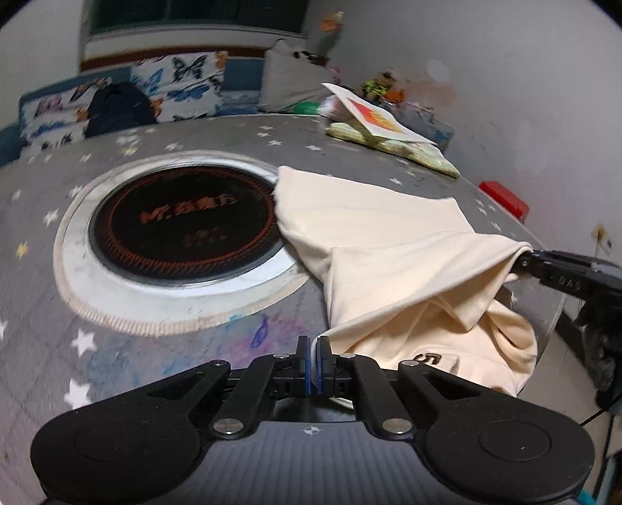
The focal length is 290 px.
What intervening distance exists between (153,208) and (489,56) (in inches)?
75.10

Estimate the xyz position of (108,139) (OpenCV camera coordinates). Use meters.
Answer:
(-0.376, -0.247, 0.390)

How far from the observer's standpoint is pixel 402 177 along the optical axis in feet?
1.57

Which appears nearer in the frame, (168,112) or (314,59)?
(168,112)

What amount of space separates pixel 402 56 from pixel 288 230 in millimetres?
2076

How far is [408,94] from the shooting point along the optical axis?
1658 mm

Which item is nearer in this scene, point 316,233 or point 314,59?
point 316,233

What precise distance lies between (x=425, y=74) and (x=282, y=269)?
1.98 meters

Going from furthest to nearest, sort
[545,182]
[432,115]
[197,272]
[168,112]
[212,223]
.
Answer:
[432,115]
[168,112]
[545,182]
[212,223]
[197,272]

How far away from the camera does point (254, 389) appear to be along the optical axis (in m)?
0.08

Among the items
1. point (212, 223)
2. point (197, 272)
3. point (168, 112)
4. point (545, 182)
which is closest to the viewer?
point (197, 272)

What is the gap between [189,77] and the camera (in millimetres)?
1299

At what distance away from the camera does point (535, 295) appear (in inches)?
12.64

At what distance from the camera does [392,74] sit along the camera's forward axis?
1.69 m

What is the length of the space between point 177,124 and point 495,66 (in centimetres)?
174.1

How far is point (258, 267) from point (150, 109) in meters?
1.46

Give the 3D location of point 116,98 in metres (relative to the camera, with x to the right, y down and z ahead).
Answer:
(-0.977, -0.873, 0.985)

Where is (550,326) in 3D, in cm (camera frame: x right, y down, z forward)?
(31.1, 6.9, 28.0)

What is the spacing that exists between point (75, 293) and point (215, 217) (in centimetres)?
16.6

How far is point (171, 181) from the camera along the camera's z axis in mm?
327

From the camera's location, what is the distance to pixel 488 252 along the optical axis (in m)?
0.21

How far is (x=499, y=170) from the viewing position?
136.4 centimetres
